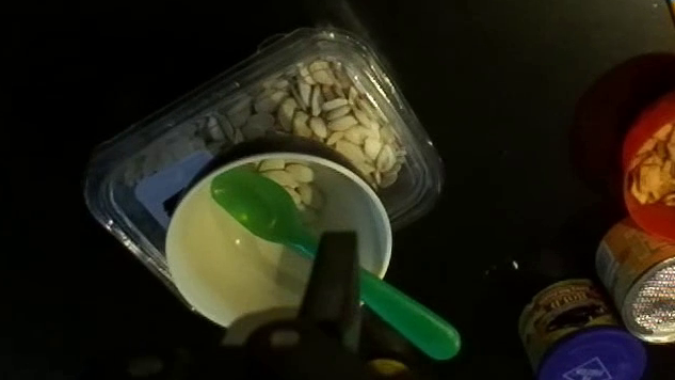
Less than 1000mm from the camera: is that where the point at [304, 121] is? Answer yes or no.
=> yes
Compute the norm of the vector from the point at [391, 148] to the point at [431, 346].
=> About 122mm apart.
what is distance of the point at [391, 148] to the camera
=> 476mm or so.
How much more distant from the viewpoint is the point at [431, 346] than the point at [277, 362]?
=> Around 316mm deeper.
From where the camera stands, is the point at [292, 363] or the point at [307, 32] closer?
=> The point at [292, 363] is nearer the lens.
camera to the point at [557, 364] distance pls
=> 606mm.
